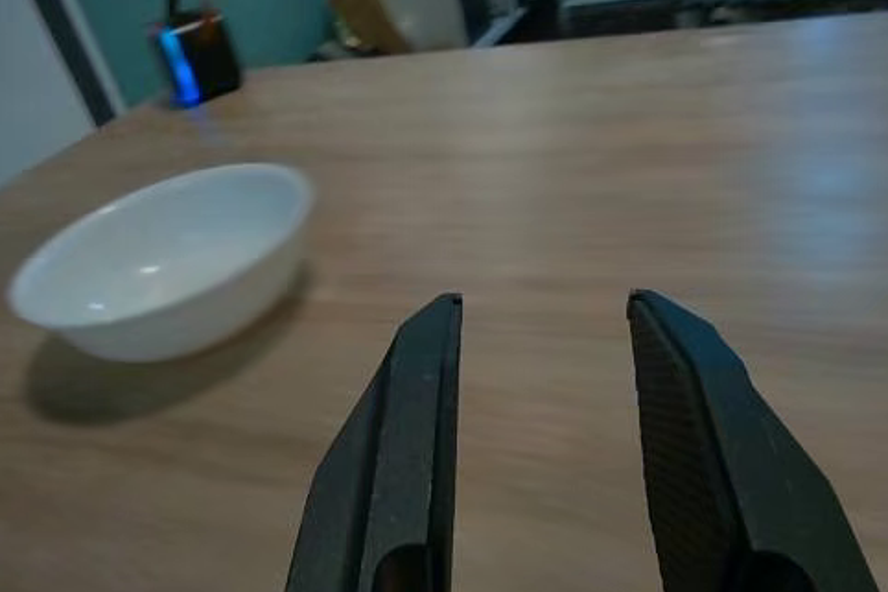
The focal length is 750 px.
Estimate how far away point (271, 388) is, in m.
0.305
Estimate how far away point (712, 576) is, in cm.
7.1
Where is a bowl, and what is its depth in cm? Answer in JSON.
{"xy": [166, 259], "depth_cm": 38.9}
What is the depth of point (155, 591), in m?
0.231
